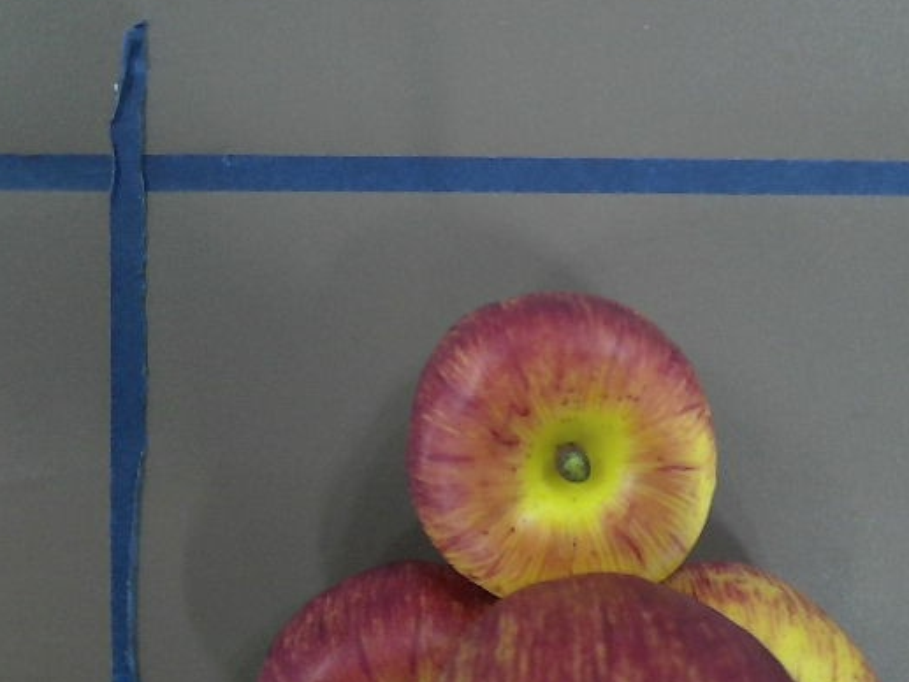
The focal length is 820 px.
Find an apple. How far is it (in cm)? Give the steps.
Position in the image: (563, 447)
Edges: (408, 455), (711, 424)
Size in pixels = √((711 − 408)² + (455 − 424)²) = 305 px
True size ≈ 6.2 cm
Depth = focal length × true size ÷ size in pixels = 820 × 6.2 ÷ 305 = 16.7 cm
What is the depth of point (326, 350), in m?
0.218
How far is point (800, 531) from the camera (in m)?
0.226
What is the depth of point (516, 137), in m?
0.219
